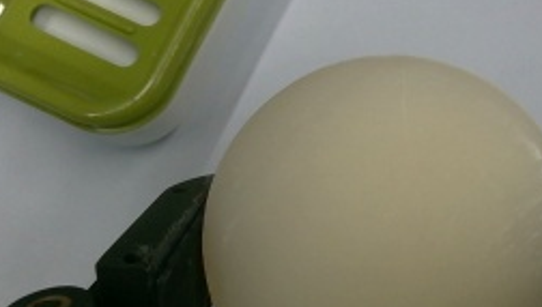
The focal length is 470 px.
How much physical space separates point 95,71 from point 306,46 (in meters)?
0.078

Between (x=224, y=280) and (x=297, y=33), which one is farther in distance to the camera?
(x=297, y=33)

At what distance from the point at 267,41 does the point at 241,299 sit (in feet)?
0.423

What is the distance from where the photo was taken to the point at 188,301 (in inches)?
3.10

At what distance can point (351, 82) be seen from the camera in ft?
0.251

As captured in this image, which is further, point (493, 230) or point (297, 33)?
point (297, 33)

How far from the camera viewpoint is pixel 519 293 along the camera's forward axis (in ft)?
0.220

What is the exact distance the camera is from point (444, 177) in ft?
0.227

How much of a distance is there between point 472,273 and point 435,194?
0.044 ft

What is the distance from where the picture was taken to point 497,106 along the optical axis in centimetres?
7.2

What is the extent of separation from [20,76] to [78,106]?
21 millimetres

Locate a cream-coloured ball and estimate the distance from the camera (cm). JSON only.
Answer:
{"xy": [390, 241], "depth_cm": 6.9}

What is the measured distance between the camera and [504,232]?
67 mm

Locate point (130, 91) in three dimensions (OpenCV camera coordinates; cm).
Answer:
(-4.2, -1.9, 15.1)

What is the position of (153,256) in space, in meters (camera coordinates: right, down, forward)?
(-0.017, 0.015, 0.070)

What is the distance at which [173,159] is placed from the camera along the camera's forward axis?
17.9 centimetres

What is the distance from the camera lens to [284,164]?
7.5cm
